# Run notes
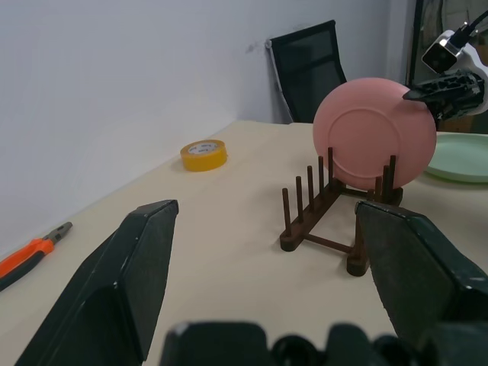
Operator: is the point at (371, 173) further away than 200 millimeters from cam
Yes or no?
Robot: yes
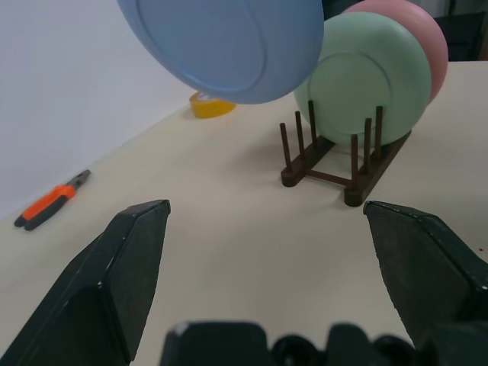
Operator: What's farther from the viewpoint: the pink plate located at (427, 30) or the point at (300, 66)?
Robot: pink plate located at (427, 30)
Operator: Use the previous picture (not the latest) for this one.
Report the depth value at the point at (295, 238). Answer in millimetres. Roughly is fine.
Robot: 392
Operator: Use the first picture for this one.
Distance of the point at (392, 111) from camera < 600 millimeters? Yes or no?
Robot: yes
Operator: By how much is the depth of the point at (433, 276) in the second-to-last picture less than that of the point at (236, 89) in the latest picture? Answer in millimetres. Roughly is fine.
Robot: 190
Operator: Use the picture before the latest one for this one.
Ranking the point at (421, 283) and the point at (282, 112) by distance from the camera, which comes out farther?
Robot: point at (282, 112)
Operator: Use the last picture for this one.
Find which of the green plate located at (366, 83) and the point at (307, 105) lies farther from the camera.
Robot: point at (307, 105)
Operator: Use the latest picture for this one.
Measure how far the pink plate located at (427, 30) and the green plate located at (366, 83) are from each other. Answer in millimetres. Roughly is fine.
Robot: 88
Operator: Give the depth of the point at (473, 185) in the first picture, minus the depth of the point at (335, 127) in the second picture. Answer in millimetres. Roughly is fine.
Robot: 71
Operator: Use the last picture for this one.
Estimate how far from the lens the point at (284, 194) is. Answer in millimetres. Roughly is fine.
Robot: 390
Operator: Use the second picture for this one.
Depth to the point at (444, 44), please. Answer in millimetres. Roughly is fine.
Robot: 338
